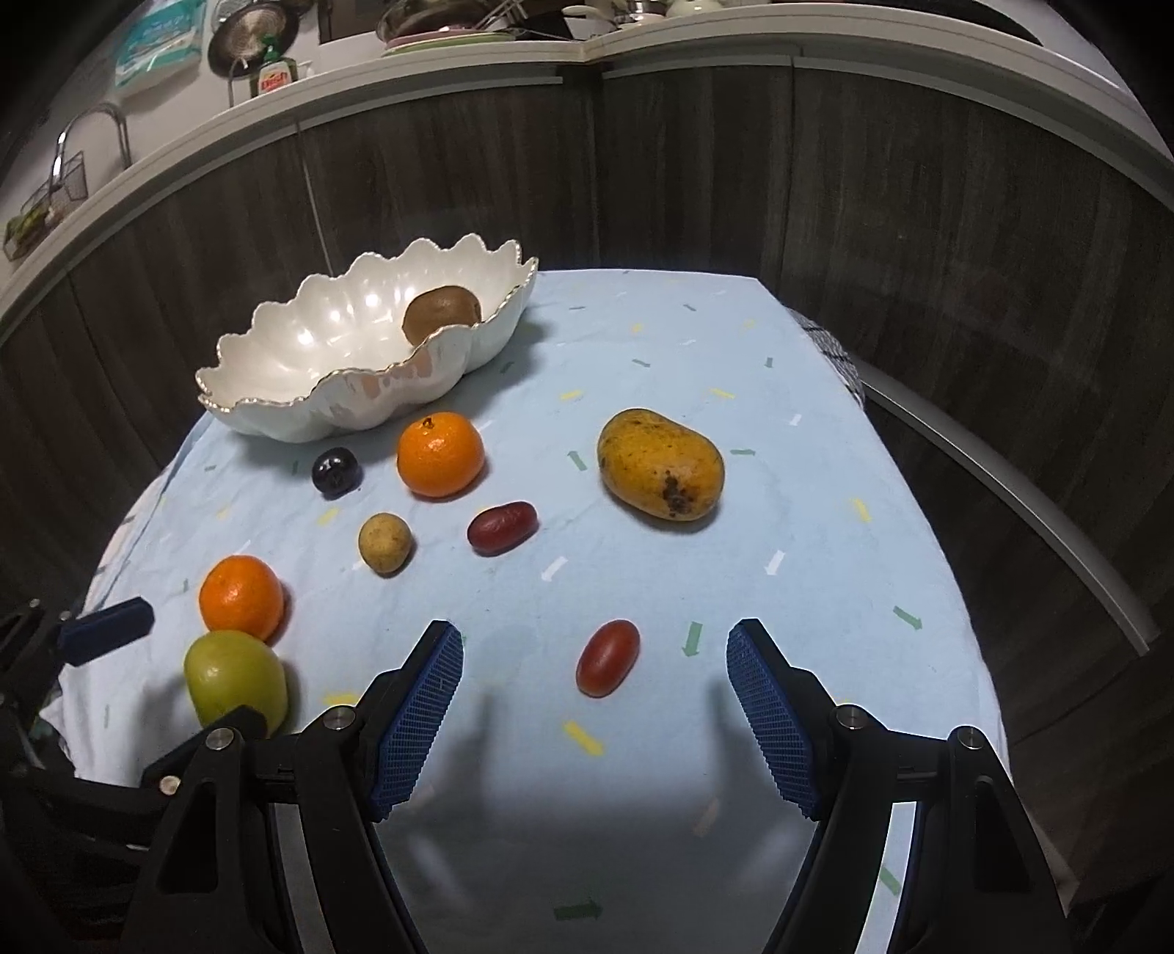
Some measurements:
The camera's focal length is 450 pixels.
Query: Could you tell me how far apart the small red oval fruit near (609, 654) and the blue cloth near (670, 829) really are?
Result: 66 mm.
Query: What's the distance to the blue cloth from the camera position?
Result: 116 mm.
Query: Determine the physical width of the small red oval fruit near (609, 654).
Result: 18 mm.
